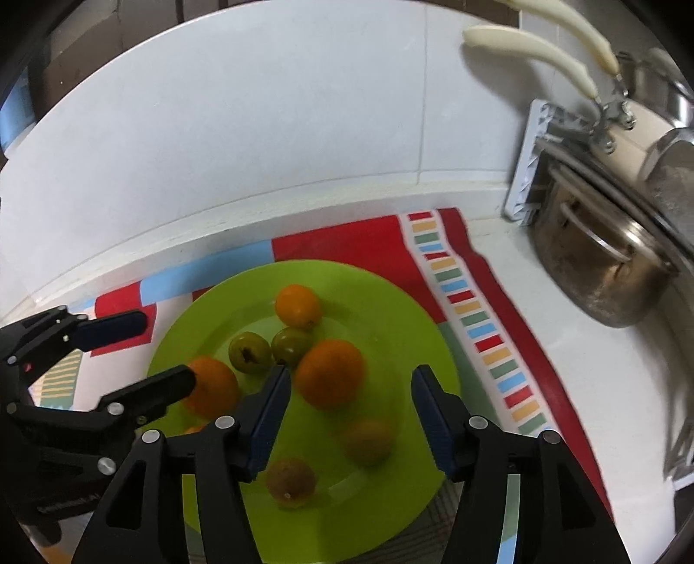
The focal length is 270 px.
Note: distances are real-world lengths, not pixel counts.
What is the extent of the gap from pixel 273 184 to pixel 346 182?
0.230 ft

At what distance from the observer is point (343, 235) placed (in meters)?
0.250

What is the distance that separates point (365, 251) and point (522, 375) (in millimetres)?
173

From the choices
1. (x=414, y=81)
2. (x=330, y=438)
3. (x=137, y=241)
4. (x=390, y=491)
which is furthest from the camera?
(x=137, y=241)

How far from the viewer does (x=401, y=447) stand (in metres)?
0.133

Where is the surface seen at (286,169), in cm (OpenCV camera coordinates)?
(-5.9, -11.6, 21.7)

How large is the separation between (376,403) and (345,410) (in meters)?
0.020

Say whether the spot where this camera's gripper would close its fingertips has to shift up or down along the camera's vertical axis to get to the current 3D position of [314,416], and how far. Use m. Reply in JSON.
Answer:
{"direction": "down", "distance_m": 0.037}

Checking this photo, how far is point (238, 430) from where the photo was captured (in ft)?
0.232

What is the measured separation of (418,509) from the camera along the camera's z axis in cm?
10.2

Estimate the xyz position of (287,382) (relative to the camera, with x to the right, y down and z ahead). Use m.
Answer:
(-0.027, 0.036, 0.109)

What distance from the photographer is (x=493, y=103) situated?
19.6cm

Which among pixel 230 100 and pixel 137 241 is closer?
pixel 230 100

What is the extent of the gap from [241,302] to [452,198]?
23.8 cm

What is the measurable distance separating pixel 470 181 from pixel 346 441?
288mm

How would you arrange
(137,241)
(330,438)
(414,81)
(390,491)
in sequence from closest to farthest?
1. (390,491)
2. (330,438)
3. (414,81)
4. (137,241)

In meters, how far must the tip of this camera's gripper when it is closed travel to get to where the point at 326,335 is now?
0.065

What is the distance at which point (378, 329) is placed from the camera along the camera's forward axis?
0.613ft

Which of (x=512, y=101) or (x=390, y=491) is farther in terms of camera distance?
(x=512, y=101)

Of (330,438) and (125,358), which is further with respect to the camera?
(125,358)

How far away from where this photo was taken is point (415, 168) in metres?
0.247

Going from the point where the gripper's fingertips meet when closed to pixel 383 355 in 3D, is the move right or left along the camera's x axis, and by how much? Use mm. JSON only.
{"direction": "right", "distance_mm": 21}

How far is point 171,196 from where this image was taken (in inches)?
7.77

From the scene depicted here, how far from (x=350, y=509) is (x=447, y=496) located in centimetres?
5.9

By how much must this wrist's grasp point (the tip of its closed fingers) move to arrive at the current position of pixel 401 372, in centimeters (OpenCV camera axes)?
(3.1, 1.1, 3.6)

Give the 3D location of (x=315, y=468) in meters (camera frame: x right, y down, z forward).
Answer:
(-0.021, 0.100, 0.133)

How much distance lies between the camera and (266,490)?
4.81 inches
